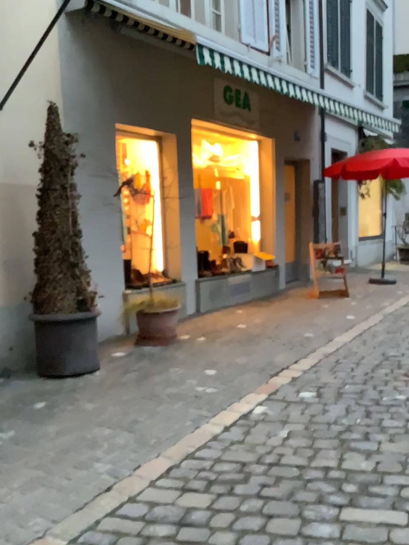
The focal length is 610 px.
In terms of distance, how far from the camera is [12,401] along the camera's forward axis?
170 inches

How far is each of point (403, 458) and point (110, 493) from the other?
1.49 metres

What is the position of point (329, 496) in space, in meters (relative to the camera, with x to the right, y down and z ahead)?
(0.57, 1.03, 2.78)

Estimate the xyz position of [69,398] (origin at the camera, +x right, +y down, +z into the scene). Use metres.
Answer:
(-0.96, 0.91, 4.35)

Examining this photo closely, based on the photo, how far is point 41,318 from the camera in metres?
4.89

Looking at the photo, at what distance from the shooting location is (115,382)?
186 inches

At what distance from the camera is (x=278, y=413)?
4002 millimetres

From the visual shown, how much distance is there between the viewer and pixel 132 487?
303 cm

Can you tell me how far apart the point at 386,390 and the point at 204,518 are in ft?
6.76

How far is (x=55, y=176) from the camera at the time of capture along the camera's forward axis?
4887 mm

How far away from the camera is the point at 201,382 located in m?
4.71

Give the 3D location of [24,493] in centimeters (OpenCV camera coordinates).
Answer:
(-89, 109, 297)

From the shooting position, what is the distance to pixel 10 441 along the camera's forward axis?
3.60m

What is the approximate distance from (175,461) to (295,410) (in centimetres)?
105

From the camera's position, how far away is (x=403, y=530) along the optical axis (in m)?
2.41
